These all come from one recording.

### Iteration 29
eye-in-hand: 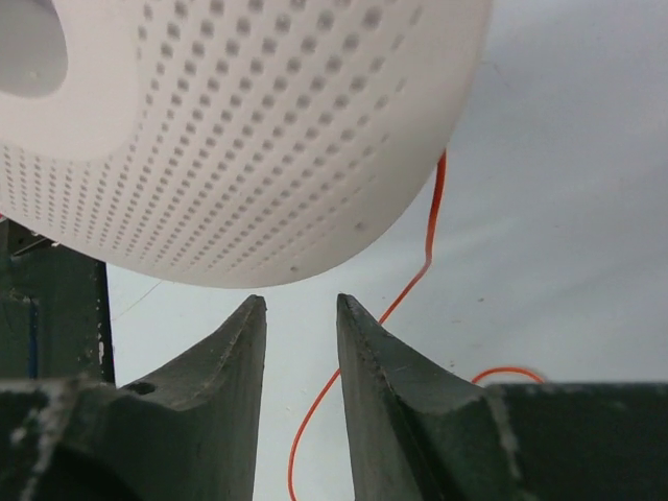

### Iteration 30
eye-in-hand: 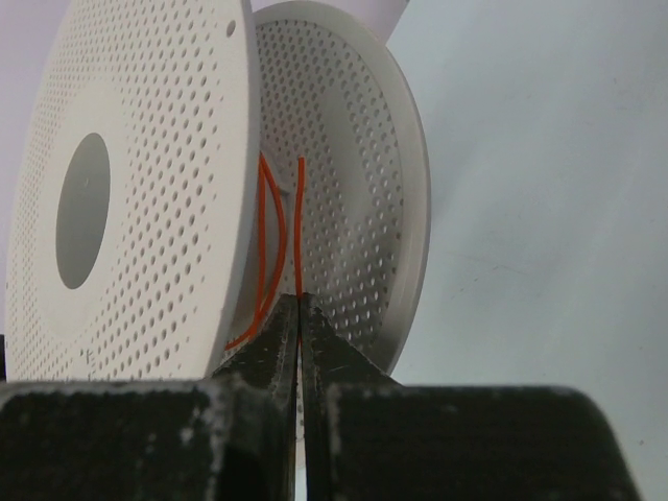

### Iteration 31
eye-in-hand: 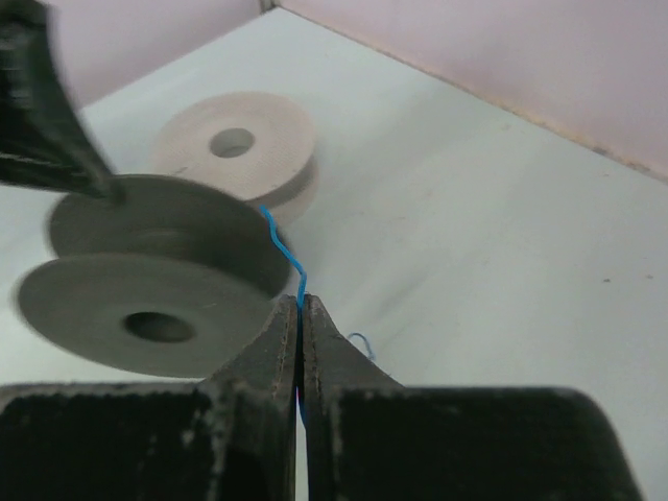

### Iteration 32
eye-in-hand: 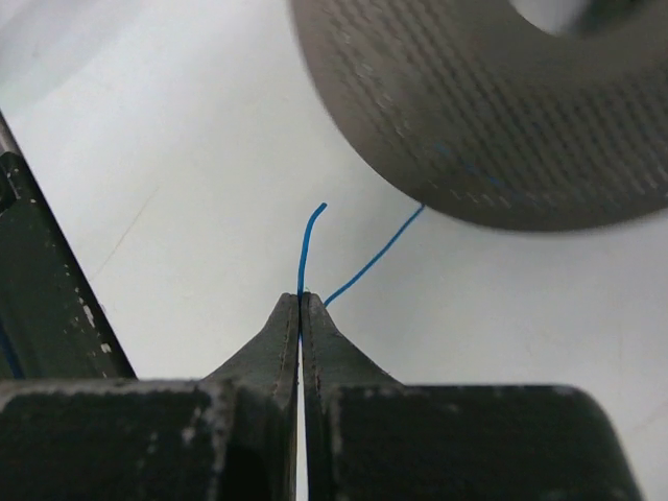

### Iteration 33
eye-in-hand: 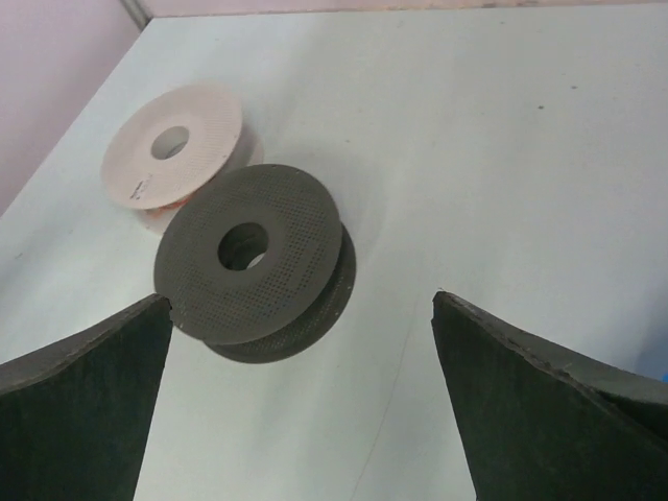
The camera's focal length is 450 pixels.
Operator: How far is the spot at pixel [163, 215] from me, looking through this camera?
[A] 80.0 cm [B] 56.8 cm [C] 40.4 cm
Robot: [B]
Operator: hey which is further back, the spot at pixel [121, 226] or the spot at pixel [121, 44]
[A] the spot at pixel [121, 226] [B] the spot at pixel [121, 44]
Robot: [B]
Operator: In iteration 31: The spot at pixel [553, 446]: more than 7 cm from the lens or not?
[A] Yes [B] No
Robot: [B]
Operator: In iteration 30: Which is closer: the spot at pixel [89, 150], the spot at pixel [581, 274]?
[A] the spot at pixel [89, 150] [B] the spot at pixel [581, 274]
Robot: [A]
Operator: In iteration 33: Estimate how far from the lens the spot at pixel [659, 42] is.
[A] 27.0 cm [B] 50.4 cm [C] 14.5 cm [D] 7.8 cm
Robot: [B]
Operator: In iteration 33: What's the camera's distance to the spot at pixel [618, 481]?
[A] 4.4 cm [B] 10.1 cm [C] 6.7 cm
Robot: [C]
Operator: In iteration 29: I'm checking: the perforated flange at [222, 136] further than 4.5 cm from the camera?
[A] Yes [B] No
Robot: [A]
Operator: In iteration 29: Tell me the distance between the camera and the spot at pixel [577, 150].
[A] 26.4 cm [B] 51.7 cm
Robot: [A]
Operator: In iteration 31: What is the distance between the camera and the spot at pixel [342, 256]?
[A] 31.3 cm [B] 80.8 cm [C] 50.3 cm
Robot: [C]
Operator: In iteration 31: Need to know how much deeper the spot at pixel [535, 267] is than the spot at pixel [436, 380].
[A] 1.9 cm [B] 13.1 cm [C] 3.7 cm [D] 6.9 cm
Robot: [D]
